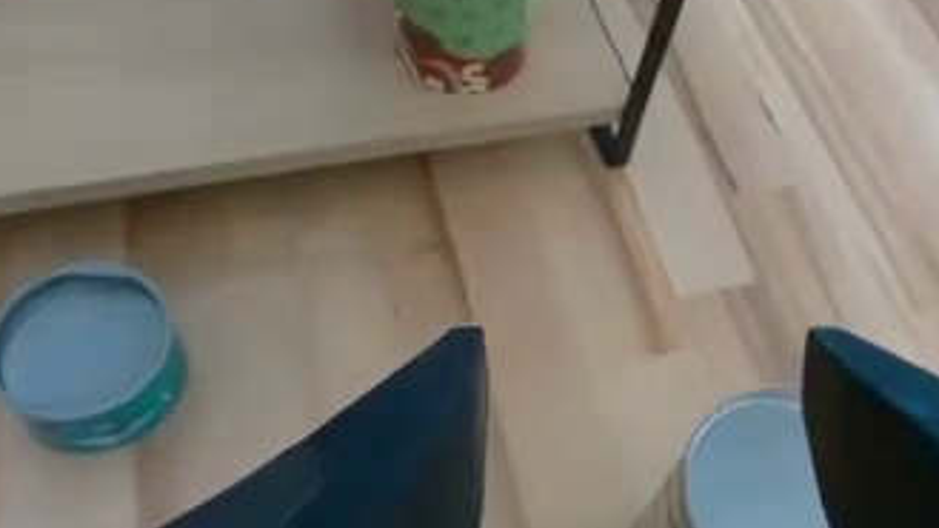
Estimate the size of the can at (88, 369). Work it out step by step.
True span ≈ 7.1 cm
Opposite edges: (48, 274), (121, 444)
Span in the image = √((121 - 48)² + (444 - 274)²) = 185 px
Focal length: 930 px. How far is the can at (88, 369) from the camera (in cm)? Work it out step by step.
Distance from the camera = focal length × true span / span in the image = 930 × 7.1 / 185 = 35.7 cm
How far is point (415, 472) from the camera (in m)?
0.072
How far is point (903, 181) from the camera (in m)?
0.489
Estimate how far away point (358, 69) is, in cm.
41.6
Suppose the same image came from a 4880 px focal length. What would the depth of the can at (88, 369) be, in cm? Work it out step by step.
Distance from the camera = focal length × true span / span in the image = 4880 × 7.1 / 185 = 187.3 cm
